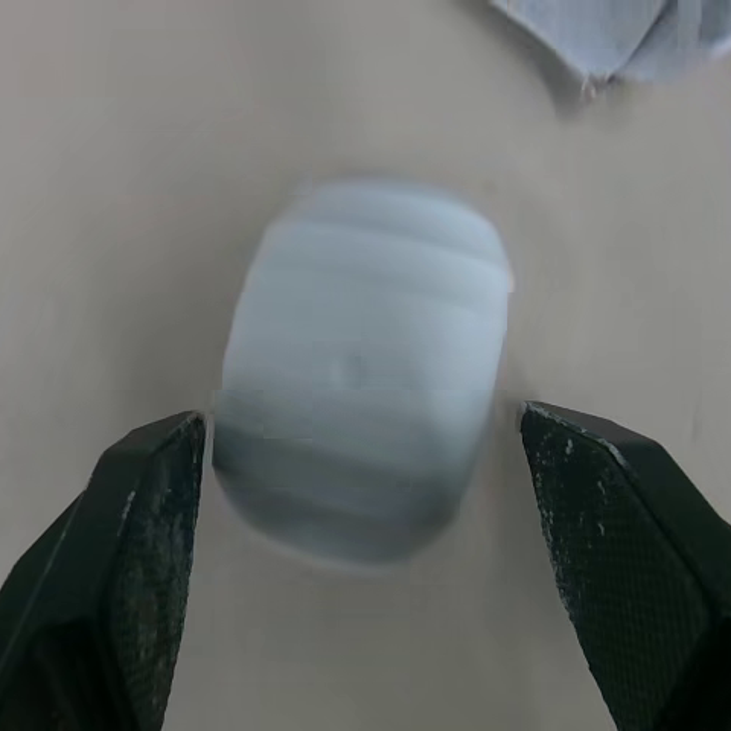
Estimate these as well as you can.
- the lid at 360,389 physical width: 0.040 metres.
